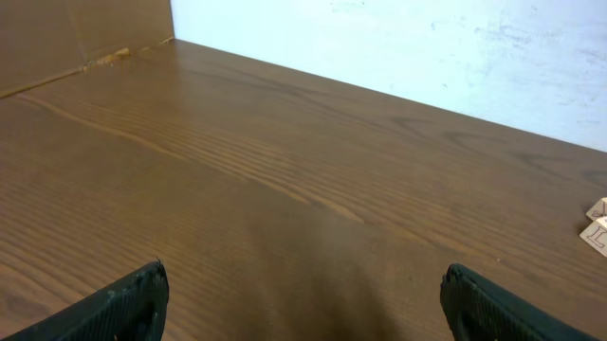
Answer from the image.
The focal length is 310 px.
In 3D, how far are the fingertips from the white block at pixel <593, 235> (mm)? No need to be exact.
401
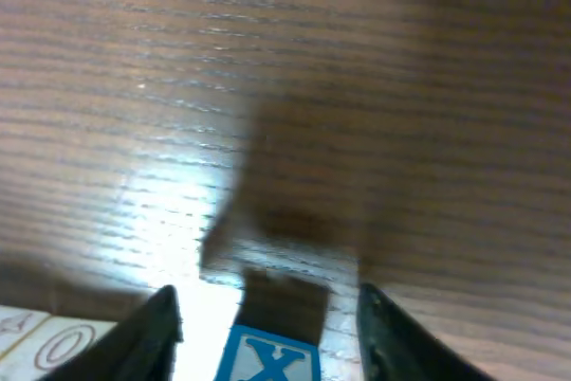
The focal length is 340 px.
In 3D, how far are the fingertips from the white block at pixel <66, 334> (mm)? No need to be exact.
66
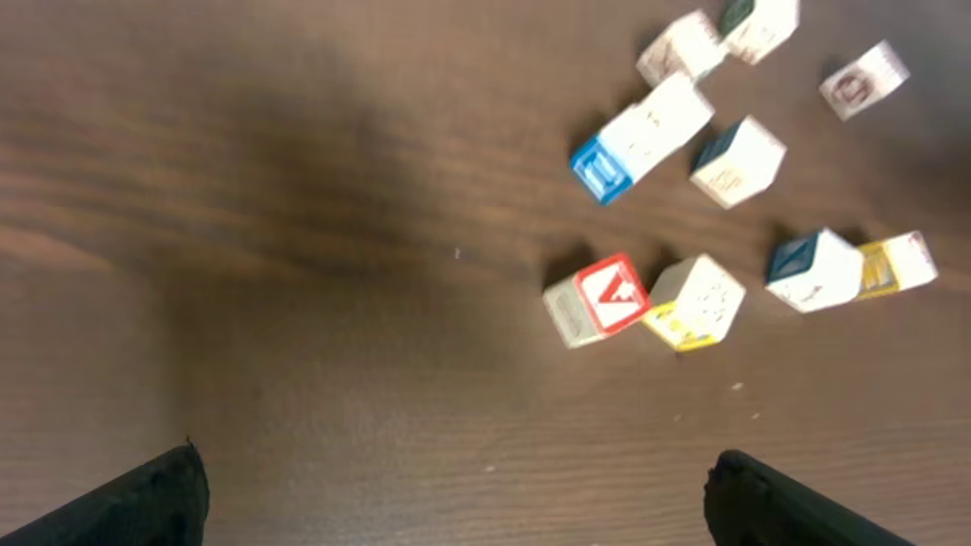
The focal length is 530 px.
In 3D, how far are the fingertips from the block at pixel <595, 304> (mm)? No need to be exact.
144
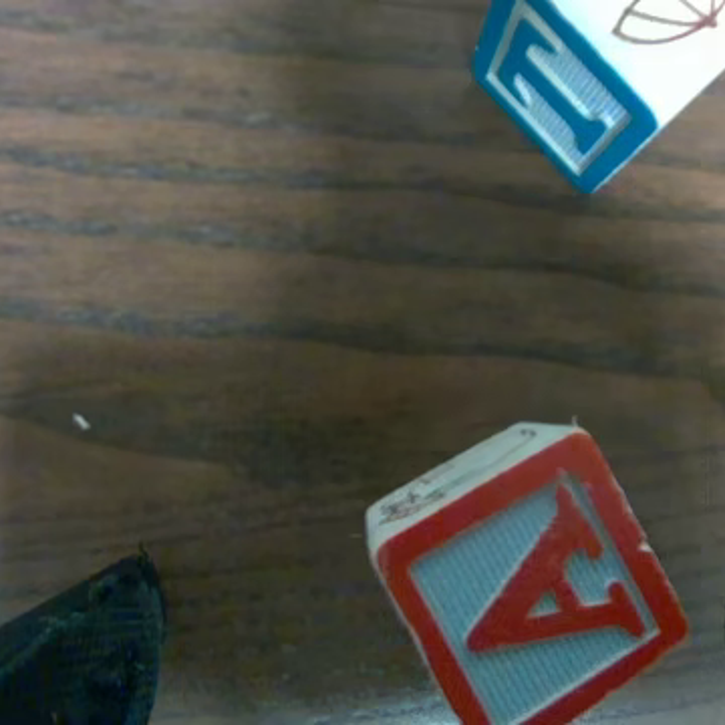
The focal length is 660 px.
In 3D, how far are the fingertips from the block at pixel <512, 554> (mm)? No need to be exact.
24
